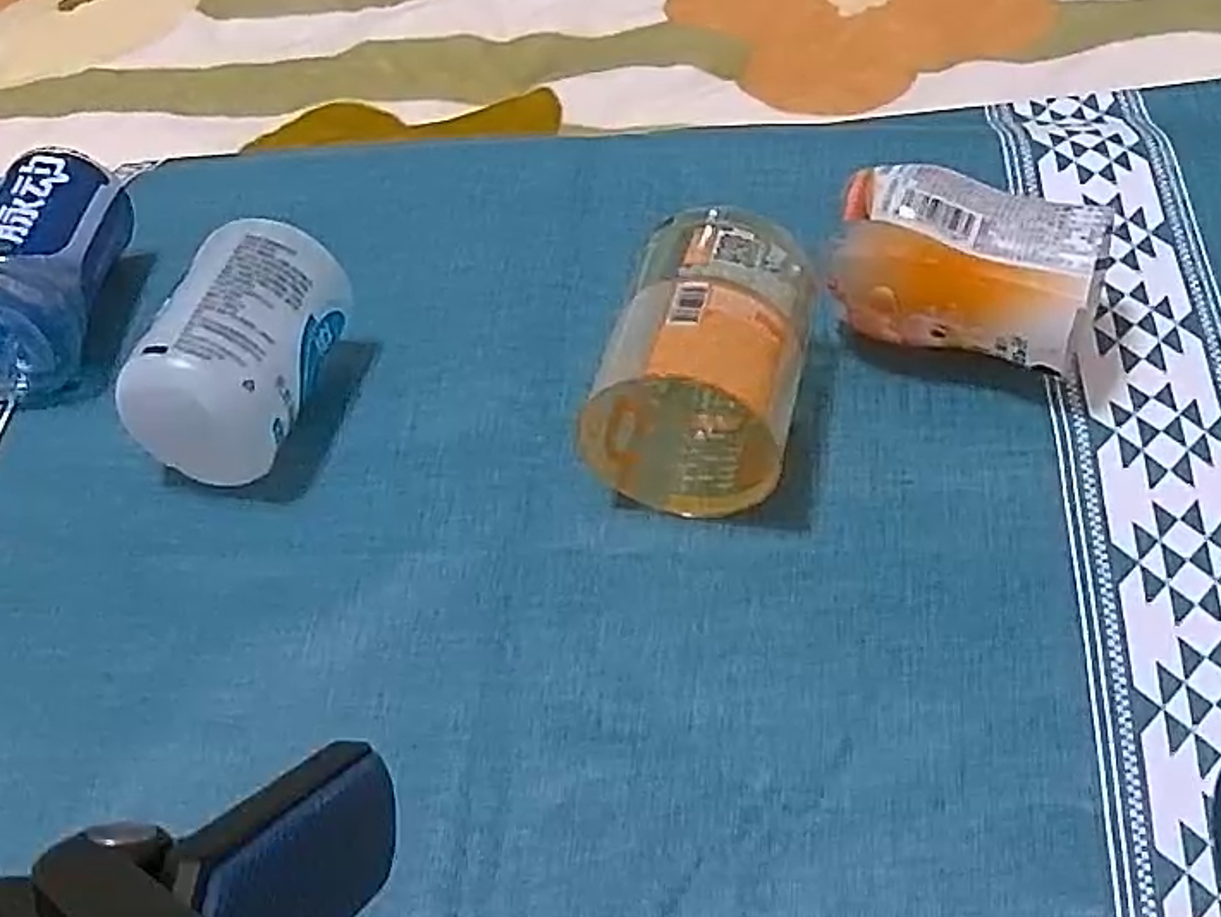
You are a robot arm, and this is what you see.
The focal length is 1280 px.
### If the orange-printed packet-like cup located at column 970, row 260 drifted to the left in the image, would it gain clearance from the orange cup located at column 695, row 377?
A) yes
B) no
B)

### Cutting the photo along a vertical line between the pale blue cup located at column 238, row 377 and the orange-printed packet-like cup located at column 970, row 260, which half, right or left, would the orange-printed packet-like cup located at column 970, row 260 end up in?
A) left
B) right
B)

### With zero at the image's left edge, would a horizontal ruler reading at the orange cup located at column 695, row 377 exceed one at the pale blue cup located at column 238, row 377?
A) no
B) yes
B)

